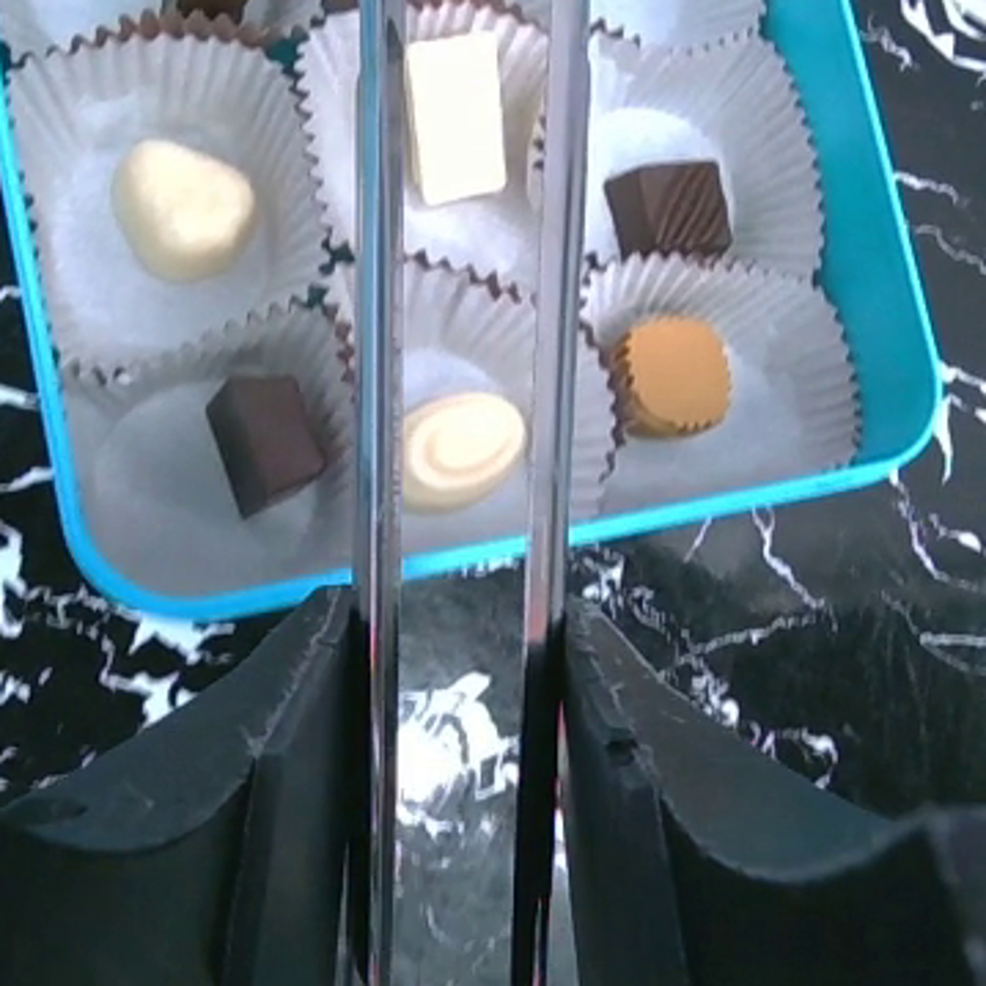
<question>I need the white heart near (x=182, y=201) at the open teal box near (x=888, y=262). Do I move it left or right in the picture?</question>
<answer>right</answer>
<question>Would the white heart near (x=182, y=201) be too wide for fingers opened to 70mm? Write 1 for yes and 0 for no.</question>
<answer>0</answer>
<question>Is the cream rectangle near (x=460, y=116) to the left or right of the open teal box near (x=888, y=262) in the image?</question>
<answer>left</answer>
